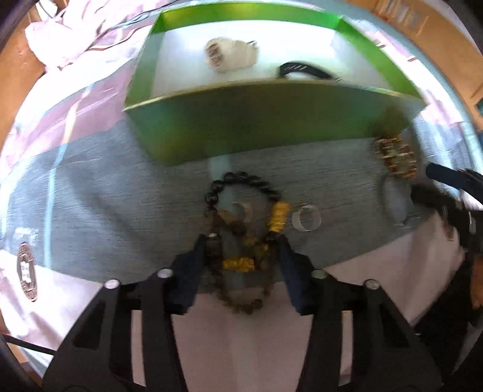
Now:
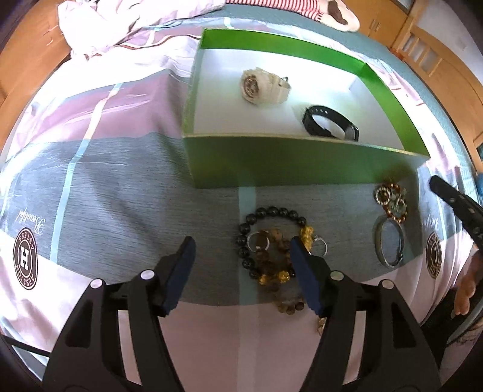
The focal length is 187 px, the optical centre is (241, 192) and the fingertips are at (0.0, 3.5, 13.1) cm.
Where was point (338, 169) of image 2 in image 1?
[323, 121]
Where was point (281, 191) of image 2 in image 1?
[259, 155]
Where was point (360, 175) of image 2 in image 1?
[351, 128]
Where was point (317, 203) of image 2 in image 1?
[305, 165]
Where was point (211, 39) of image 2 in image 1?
[170, 19]
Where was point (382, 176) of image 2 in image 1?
[378, 128]
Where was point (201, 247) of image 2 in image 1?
[172, 229]
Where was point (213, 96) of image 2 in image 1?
[176, 72]
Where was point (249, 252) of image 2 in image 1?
[226, 229]
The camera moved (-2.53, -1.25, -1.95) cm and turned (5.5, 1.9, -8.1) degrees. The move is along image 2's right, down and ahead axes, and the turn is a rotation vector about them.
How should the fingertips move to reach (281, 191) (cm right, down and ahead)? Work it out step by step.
Same point in image 1: (259, 155)
Lens distortion: small
Corrected for the turn = (259, 155) rotated by (-5.5, -1.9, 8.1) degrees = (256, 176)
Shift in x = 256 - 281 = -25 px
Pixels from centre = 256 - 241 = 15 px
Depth = (focal length * move right - pixels from centre * move ahead) / shift = (187 * (-2.53) - 15 * (-1.95)) / (-25) = (-473.11 - (-29.25)) / (-25) = -443.86 / (-25) = 17.8 cm
Right of the camera = (x - centre x) * depth / focal length = (281 - 241) * 17.8 / 187 = 3.8 cm
Down from the camera = (y - centre y) * depth / focal length = (191 - 192) * 17.8 / 187 = -0.1 cm
Offset = (right, down, depth) - fingertips = (3.8, -0.1, 17.8) - (0.0, 3.5, 13.1) = (3.8, -3.6, 4.7) cm
Would the fingertips close on that exact spot? no
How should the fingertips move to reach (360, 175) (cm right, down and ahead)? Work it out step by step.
Same point in image 1: (351, 128)
Lens distortion: too large to triangulate
Depth ~ 16.7 cm
Right of the camera ~ 12.6 cm
Down from the camera ~ -1.7 cm
Offset = (right, down, depth) - fingertips = (12.6, -1.7, 16.7) - (0.0, 3.5, 13.1) = (12.6, -5.2, 3.6) cm
Would the fingertips close on that exact spot? no
